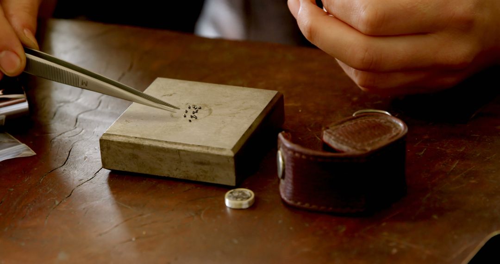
(1) What's the distance from my viewpoint to the brown leather pouch at 346,166? I need it in m.
Solution: Roughly 0.446 metres.
(2) What distance separates the small metal disc at 239,198 from the camera? I need it in m.
Solution: That's 0.480 metres.
(3) How far off is pixel 300,218 from whoever took this picture? I need it in m.
Solution: Approximately 0.467 metres.
(4) The square marble block at 198,138 vs pixel 460,106, which is nearer the lens?
Solution: The closer one is the square marble block at 198,138.
(5) Tell me if the metal tweezers at 86,79 is beyond 0.3 metres from the camera.
Solution: Yes.
(6) How much distance lies between the brown leather pouch at 346,166 and the small metal disc at 239,198, point to point? I need it in m.
Solution: I'd say 0.070 metres.
(7) Pixel 21,16 is how far from the metal ring clasp at 371,111? I need it in m.
Solution: Looks like 0.251 metres.
(8) please estimate depth for the metal ring clasp at 371,111
I need it in m.
Solution: The depth is 0.521 metres.
